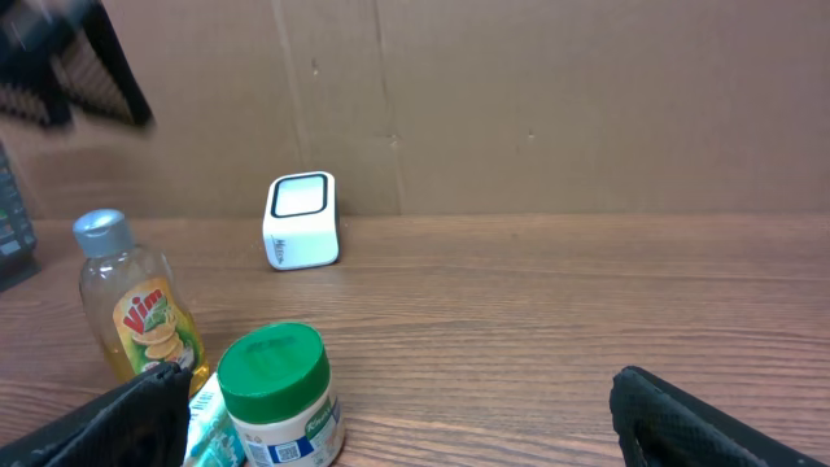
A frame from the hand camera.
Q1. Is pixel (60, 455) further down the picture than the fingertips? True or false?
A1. True.

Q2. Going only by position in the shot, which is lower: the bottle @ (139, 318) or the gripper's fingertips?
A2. In the shot, the gripper's fingertips appear lower than the bottle @ (139, 318).

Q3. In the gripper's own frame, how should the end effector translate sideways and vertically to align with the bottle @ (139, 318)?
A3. Shift 200 millimetres left and 113 millimetres down.

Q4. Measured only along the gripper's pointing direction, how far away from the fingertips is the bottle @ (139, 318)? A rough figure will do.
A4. It's 178 millimetres.

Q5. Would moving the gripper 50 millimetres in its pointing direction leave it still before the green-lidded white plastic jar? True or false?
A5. true

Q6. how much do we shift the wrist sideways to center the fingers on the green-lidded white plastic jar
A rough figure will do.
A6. 82 millimetres left, roughly.

